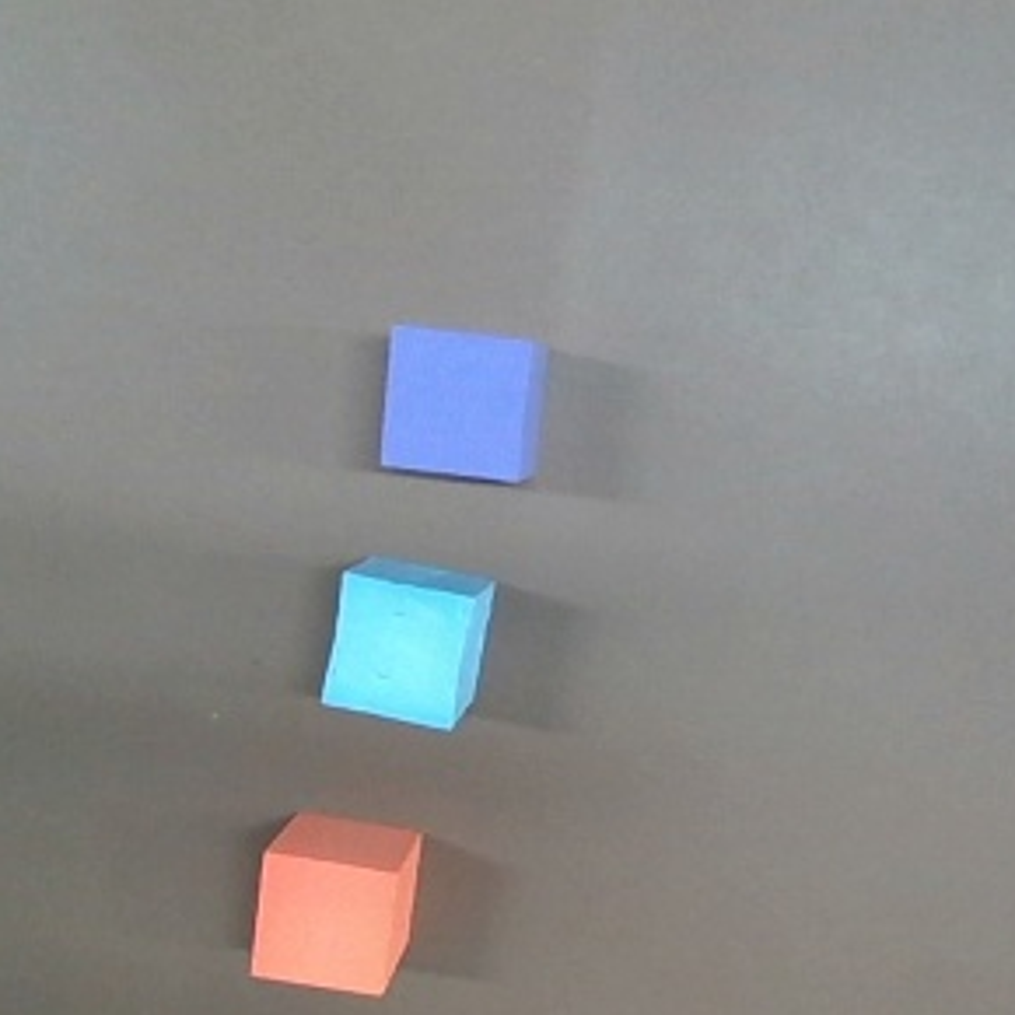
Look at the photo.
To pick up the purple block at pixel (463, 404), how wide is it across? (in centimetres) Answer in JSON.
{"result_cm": 6.8}
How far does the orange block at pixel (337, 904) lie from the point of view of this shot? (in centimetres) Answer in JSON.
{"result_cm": 61.2}
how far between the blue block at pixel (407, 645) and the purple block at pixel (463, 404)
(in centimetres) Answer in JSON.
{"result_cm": 10.7}
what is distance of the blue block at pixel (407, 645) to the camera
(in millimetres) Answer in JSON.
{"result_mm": 589}
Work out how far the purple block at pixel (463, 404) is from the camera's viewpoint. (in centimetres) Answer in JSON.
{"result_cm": 57.4}
